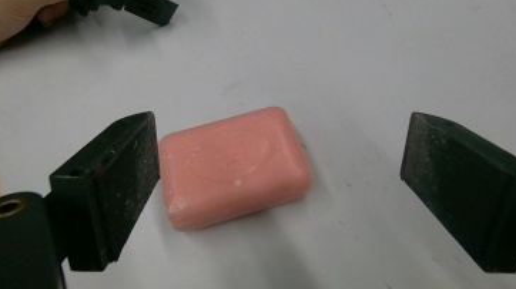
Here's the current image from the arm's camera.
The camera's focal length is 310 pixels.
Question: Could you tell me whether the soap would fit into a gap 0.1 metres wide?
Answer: yes

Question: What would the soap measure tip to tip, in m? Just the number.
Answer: 0.075

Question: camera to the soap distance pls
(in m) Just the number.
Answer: 0.160

